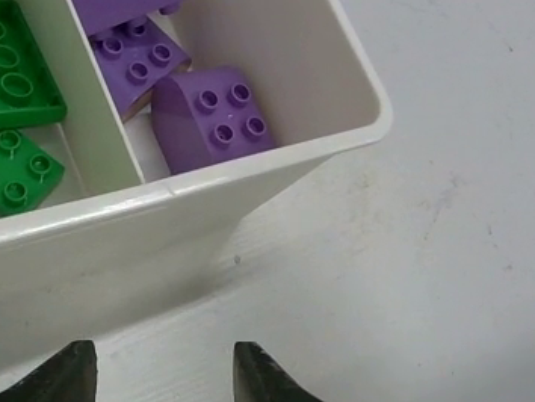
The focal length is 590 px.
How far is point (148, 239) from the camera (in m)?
0.232
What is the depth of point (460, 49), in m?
0.382
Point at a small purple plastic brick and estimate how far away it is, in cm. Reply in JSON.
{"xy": [139, 55], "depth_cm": 26.5}
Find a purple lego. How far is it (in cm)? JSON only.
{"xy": [207, 118], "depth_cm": 24.5}
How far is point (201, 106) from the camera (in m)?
0.242
